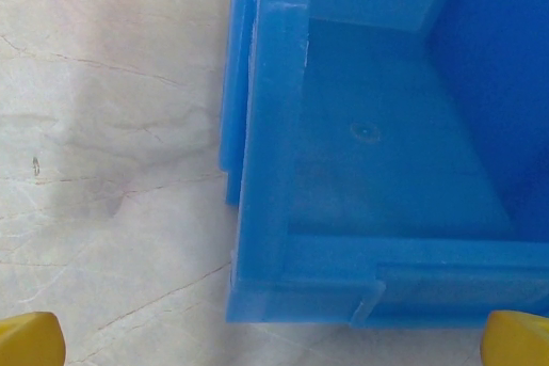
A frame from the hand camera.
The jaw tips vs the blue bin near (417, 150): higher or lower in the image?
lower

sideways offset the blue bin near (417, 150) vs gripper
right 8.1 centimetres

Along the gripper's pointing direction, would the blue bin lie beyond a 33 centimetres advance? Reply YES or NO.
NO

